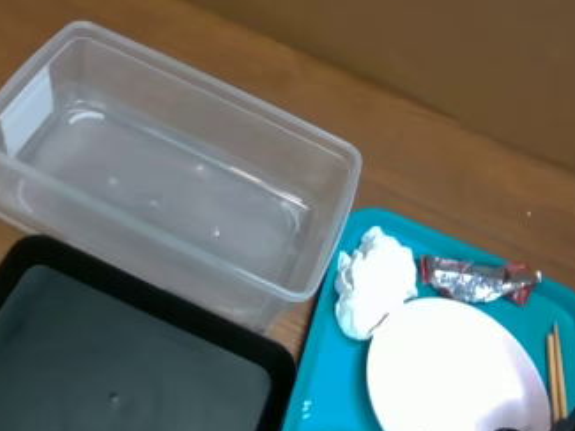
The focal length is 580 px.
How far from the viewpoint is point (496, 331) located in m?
0.611

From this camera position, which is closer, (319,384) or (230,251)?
(319,384)

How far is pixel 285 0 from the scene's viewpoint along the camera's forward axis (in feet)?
2.421

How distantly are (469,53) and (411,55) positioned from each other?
0.067 meters

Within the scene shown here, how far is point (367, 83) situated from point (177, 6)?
271mm

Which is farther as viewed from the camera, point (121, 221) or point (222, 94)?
point (222, 94)

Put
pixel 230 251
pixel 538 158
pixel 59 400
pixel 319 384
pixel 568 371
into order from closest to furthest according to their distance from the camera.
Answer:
pixel 59 400
pixel 319 384
pixel 230 251
pixel 568 371
pixel 538 158

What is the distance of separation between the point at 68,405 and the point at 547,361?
0.486 meters

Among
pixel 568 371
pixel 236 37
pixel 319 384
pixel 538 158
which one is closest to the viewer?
pixel 319 384

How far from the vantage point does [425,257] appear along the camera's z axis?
2.126 ft

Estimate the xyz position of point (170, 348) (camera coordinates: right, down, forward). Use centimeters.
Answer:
(-10.5, 12.0, 50.3)

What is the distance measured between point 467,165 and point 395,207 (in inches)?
5.52

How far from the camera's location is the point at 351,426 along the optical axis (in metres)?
0.523

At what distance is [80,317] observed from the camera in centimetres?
49.1

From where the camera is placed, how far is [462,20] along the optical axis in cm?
69.8

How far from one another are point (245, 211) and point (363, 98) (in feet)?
0.866

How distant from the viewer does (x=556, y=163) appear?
0.816 metres

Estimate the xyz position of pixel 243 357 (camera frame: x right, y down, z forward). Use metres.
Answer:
(-0.041, 0.131, 0.521)

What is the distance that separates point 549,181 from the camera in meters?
0.799

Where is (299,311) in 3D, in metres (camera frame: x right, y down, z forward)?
(0.011, 0.096, 0.572)

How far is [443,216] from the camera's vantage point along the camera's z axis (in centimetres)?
70.5

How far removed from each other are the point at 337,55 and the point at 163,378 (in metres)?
0.488

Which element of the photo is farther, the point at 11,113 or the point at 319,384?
the point at 319,384
